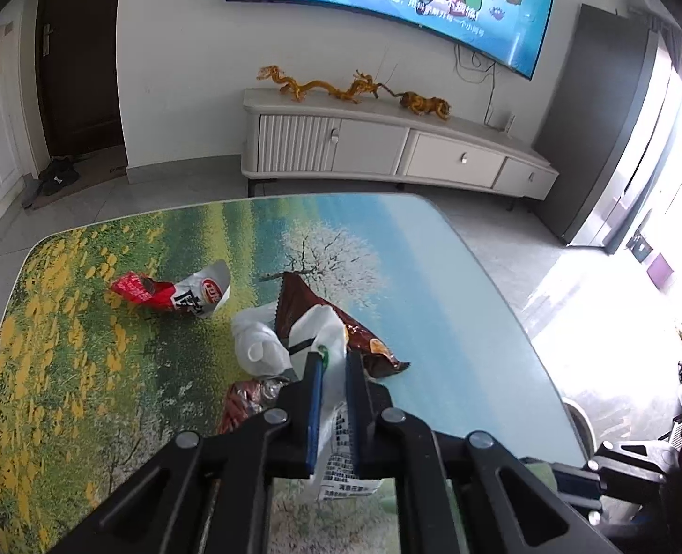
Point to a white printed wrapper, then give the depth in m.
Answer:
(333, 418), 0.106 m

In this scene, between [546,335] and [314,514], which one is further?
[546,335]

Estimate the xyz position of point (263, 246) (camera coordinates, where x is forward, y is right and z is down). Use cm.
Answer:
(27.7, -7.7, -3.1)

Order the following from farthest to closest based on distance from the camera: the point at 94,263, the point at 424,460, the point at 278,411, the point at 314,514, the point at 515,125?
the point at 515,125
the point at 94,263
the point at 314,514
the point at 278,411
the point at 424,460

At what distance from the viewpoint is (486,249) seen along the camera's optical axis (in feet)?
3.900

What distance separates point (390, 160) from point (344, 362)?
1134 millimetres

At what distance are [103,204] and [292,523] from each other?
1425 millimetres

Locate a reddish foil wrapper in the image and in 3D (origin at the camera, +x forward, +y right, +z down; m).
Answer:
(244,399), at (0.150, -0.056, 0.071)

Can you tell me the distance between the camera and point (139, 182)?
1.089 metres

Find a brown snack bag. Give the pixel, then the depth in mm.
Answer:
(362, 335), 190 mm

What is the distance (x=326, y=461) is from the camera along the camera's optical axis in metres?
0.104

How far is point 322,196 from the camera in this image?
13.84 inches

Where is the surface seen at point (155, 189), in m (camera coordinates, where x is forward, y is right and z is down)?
(1.064, -0.837, -0.404)

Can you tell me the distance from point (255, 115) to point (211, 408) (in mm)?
934

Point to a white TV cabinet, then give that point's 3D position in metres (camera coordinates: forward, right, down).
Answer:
(385, 147), at (1.053, 0.177, -0.515)

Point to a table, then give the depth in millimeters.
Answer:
[455,306], 269 millimeters

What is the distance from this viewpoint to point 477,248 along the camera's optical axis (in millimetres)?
1176

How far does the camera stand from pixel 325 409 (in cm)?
10.8

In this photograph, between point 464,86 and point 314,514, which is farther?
point 464,86

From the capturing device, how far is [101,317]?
187 millimetres

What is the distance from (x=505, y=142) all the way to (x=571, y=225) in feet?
2.320

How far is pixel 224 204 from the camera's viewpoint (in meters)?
0.311
